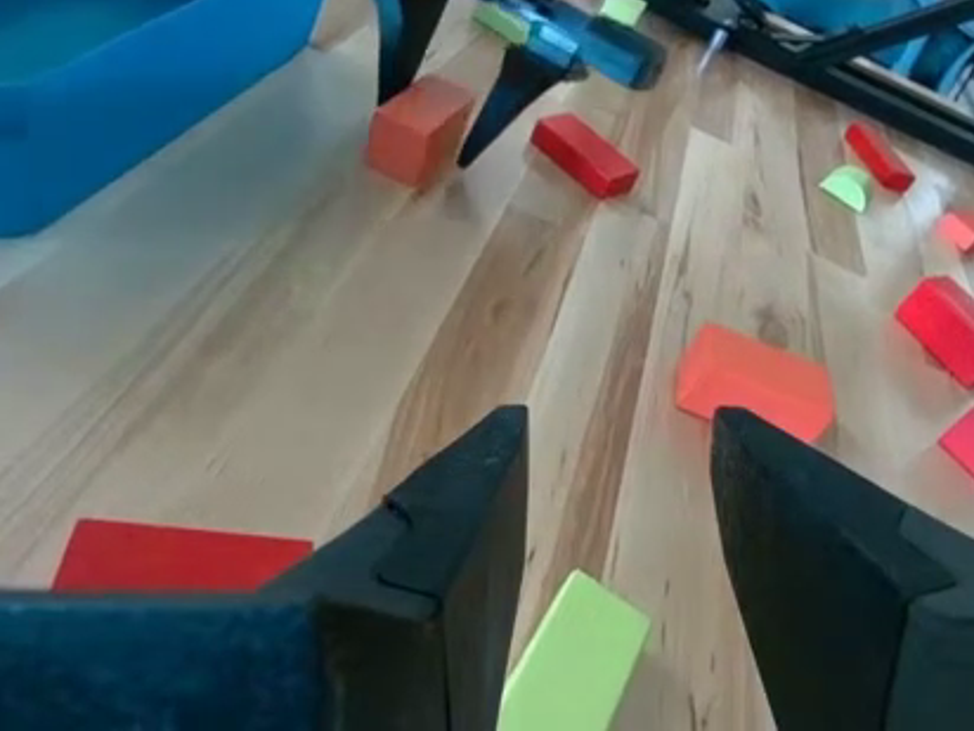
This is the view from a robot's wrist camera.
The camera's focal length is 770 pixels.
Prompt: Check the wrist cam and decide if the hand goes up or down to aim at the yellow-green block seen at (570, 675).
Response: Down

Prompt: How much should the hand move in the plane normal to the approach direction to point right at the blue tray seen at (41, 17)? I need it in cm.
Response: Left by 26.3 cm, then up by 6.4 cm

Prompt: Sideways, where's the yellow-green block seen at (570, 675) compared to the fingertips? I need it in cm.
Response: Left by 0.8 cm

